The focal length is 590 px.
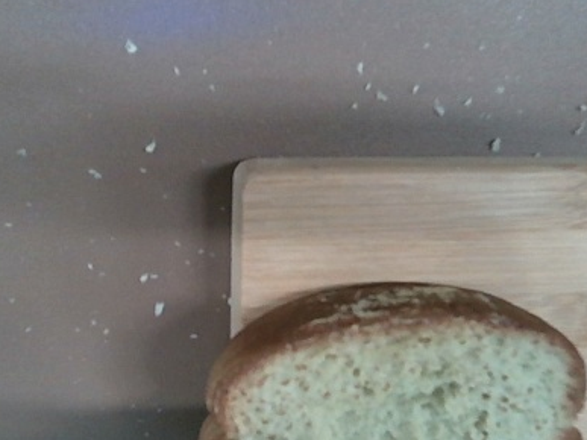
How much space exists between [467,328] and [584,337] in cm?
5.3

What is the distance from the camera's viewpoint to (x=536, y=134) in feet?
0.555

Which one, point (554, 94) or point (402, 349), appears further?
point (554, 94)

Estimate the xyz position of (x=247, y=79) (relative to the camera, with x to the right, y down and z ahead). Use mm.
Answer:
(-11, -34, 148)

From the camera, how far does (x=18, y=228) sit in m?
0.146

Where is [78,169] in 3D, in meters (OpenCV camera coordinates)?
(-0.054, -0.013, 0.145)

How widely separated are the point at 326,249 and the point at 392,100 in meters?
0.042

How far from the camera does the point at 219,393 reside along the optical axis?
5.70 inches

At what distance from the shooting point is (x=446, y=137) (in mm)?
163

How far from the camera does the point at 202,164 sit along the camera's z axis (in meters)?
0.151

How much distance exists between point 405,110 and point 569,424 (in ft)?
0.318

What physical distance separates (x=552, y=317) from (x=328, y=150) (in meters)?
0.082

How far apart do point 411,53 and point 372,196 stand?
3.8cm

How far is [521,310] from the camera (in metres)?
0.162

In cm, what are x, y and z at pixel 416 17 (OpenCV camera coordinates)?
(3.0, -5.0, 15.2)

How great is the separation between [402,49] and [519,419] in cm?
10.2

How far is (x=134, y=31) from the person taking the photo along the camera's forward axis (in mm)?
139

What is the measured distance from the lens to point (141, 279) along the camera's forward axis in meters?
0.157

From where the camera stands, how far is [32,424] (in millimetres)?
162
